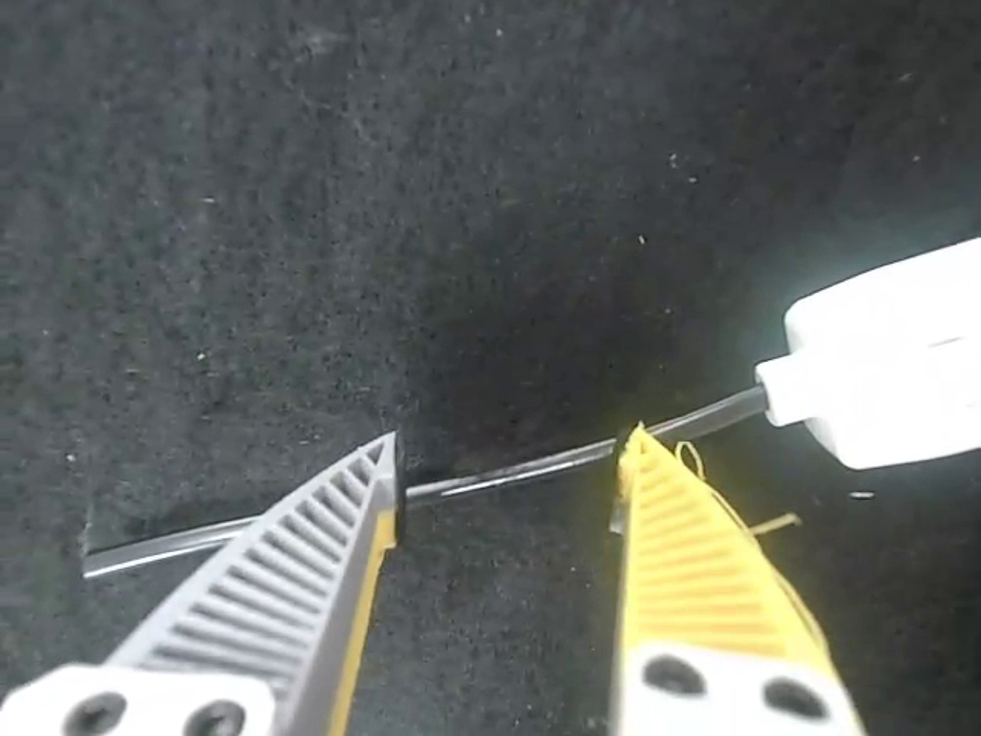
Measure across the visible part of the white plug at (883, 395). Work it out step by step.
Physical span ≈ 3.1 cm
Opposite edges: (862, 275), (896, 464)
Apparent span = √((896 − 862)² + (464 − 275)²) = 192 px
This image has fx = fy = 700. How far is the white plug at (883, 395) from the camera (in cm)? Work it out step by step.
Depth = focal length × physical span / apparent span = 700 × 3.1 / 192 = 11.3 cm
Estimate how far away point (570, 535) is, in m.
0.140
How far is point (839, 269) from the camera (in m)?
0.123
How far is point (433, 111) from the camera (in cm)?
11.5
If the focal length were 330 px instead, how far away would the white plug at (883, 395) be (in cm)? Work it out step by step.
Depth = focal length × physical span / apparent span = 330 × 3.1 / 192 = 5.3 cm
